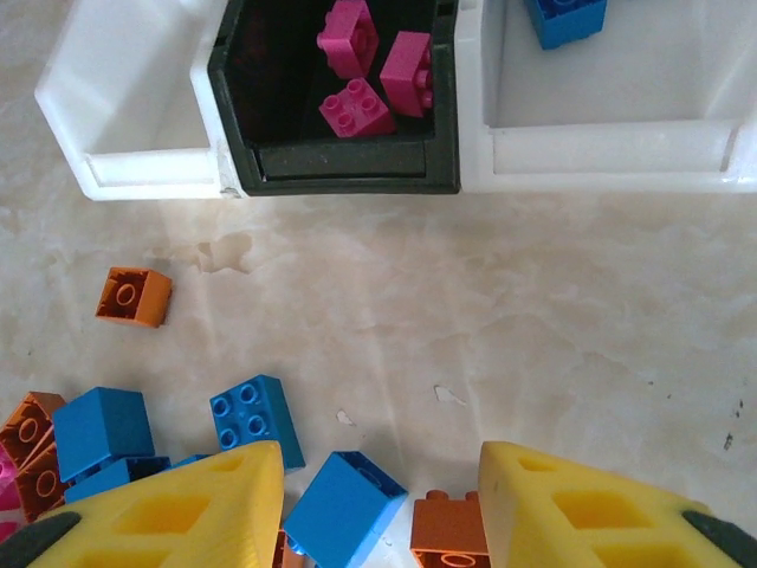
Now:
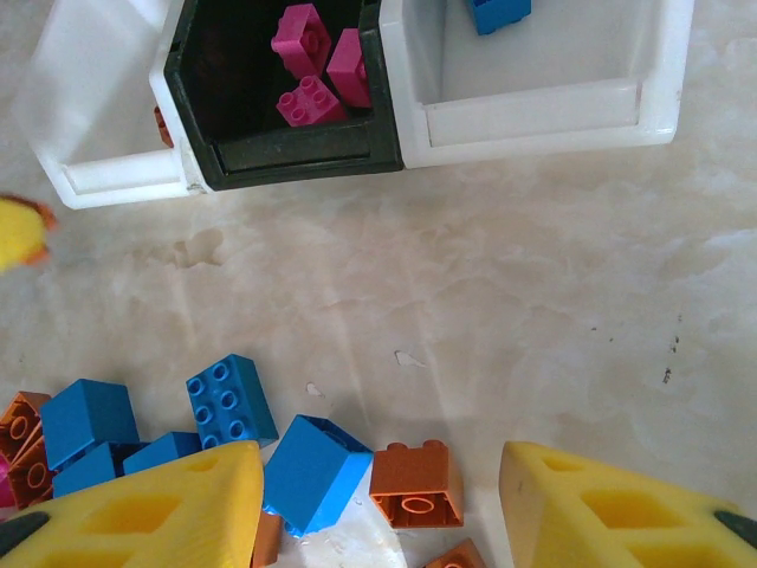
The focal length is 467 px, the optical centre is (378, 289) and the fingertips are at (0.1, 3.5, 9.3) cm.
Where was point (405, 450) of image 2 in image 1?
[446, 501]
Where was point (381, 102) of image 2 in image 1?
[445, 121]
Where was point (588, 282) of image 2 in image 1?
[647, 332]
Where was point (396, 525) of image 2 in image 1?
out of view
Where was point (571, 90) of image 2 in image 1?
[656, 129]
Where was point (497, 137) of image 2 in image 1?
[568, 171]
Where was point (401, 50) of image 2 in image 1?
[475, 69]
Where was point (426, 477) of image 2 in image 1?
[469, 536]
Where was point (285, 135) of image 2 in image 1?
[334, 146]
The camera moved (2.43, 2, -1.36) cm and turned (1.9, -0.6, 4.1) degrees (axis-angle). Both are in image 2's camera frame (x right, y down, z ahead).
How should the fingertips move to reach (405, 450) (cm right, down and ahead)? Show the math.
Match in image 1: (446, 501)
Lens distortion: small
With the camera's turn undone = (446, 501) rotated by (-1.9, 0.6, -4.1) degrees = (468, 515)
Parallax in y = 515 − 450 = 65 px
Pixels from centre = 515 − 289 = 226 px
Depth = (focal length × move down − pixels from centre × move ahead) ÷ parallax = (467 × 2 − 226 × (-1.36)) ÷ 65 = (934 − (-307.36)) ÷ 65 = 1241.36 ÷ 65 = 19.1 cm
Right of the camera = (x − centre x) × depth ÷ focal length = (405 − 378) × 19.1 ÷ 467 = 1.1 cm
Down from the camera = (y − centre y) × depth ÷ focal length = (450 − 289) × 19.1 ÷ 467 = 6.6 cm
Offset = (right, down, depth) − fingertips = (1.1, 6.6, 19.1) − (0.1, 3.5, 9.3) = (1.0, 3.1, 9.8) cm
Between the fingers? no
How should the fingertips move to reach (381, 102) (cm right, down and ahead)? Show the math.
Match in image 1: (445, 121)
Lens distortion: small
With the camera's turn undone = (445, 121) rotated by (-1.9, 0.6, -4.1) degrees = (438, 134)
Parallax in x = 438 − 381 = 57 px
Pixels from centre = 438 − 378 = 60 px
Depth = (focal length × move right − pixels from centre × move ahead) ÷ parallax = (467 × 2.43 − 60 × (-1.36)) ÷ 57 = (1134.81 − (-81.6)) ÷ 57 = 1216.41 ÷ 57 = 21.3 cm
Right of the camera = (x − centre x) × depth ÷ focal length = (381 − 378) × 21.3 ÷ 467 = 0.1 cm
Down from the camera = (y − centre y) × depth ÷ focal length = (102 − 289) × 21.3 ÷ 467 = -8.5 cm
Offset = (right, down, depth) − fingertips = (0.1, -8.5, 21.3) − (0.1, 3.5, 9.3) = (0.0, -12.0, 12.0) cm
Between the fingers? no
